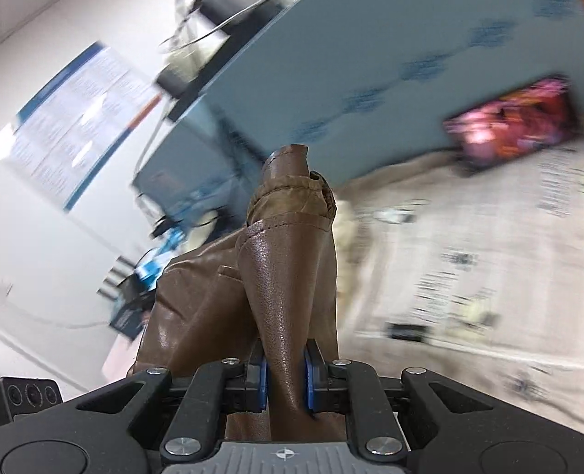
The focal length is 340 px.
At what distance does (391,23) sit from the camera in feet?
0.919

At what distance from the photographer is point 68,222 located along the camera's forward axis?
5.865 feet

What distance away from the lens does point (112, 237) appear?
195.9 centimetres

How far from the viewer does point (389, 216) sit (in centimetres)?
39.8

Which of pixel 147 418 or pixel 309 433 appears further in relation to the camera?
pixel 309 433

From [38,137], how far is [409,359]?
2.364 meters

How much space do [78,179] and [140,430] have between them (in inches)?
89.37

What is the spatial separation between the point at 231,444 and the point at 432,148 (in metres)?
0.397

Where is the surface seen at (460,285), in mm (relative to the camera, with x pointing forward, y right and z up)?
(275, 150, -40)

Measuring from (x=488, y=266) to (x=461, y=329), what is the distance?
0.062 m

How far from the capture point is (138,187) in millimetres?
822

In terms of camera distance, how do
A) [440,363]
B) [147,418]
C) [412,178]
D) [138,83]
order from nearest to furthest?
[147,418]
[440,363]
[412,178]
[138,83]

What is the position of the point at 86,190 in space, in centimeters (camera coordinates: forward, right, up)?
(188.3, -129.5, 32.3)

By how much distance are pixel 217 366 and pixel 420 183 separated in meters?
0.364

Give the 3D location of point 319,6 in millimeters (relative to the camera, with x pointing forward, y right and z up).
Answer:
(289, 28, 235)

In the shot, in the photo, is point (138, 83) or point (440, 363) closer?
point (440, 363)

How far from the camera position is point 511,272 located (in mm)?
241

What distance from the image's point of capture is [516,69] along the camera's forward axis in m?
0.262

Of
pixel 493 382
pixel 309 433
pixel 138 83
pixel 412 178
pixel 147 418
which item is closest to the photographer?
pixel 147 418

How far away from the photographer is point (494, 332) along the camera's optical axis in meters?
0.221

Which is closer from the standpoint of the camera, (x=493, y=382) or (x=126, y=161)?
(x=493, y=382)

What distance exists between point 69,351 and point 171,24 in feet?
8.516

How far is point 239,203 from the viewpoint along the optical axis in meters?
0.631
